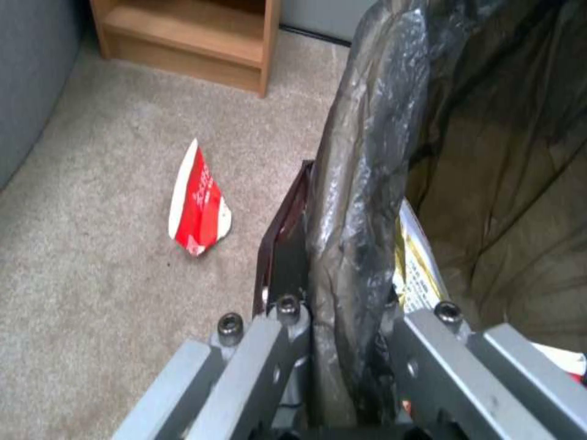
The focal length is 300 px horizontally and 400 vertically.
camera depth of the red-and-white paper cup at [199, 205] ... 515 mm
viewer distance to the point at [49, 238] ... 473 mm
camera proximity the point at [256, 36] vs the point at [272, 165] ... the point at [272, 165]
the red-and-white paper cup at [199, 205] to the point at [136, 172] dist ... 156 mm
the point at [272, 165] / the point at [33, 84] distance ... 436 mm
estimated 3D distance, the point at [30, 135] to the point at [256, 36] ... 500 mm
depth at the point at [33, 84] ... 526 mm
